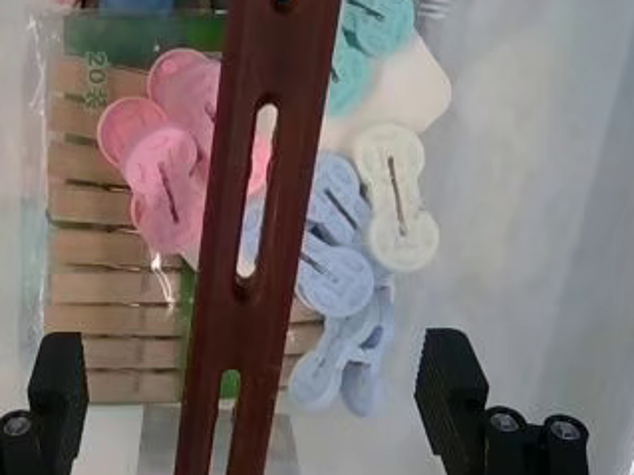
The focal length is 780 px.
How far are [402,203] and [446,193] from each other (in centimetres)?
5.1

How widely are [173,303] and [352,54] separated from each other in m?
0.121

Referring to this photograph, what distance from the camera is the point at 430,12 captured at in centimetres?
31.6

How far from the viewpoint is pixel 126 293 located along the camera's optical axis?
1.016ft

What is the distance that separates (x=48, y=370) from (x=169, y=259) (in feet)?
0.493

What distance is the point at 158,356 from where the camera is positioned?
12.76 inches

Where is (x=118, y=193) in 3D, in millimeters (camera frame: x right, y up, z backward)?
(-78, 17, -301)

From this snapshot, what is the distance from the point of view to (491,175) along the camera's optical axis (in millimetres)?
354

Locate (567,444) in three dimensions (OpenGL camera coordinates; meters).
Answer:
(0.047, -0.040, -0.155)

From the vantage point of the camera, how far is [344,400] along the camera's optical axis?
0.340 m

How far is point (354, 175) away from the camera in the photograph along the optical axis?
304 millimetres

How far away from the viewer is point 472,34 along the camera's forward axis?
32.7 centimetres

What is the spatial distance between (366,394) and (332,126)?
0.116 meters

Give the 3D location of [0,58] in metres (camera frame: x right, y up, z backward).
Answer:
(-0.122, 0.070, -0.292)

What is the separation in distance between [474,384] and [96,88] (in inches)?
7.40

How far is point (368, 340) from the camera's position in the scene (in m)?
0.328

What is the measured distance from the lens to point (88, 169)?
0.974 ft

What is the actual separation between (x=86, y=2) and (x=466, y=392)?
0.679ft
